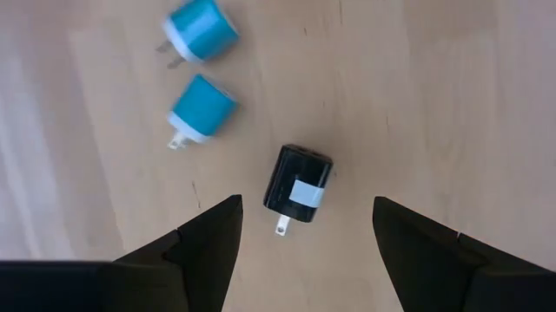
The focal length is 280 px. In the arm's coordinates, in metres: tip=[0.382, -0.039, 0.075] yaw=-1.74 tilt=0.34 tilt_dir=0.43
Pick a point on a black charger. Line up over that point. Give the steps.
Black charger: pixel (297, 184)
Going straight down, the gripper lands at: (316, 185)
Error right in the image ≈ -0.010 m
Error up in the image ≈ 0.001 m
Image right, in the arm's axes = (cos(yaw), sin(yaw)) = (cos(-1.74), sin(-1.74)) = (-0.168, -0.986)
Image up, in the arm's axes = (-sin(yaw), cos(yaw)) = (0.986, -0.168)
Move = error right × image right + error up × image up = -0.010 × (-0.168, -0.986) + 0.001 × (0.986, -0.168) = (0.003, 0.010) m
Goal = tip + move = (0.382, -0.039) + (0.003, 0.010) = (0.385, -0.029) m
Length of the move = √(0.003² + 0.010²) = 0.010 m
Lined up before moving (within 0.02 m)? 0.010 < 0.02, so yes
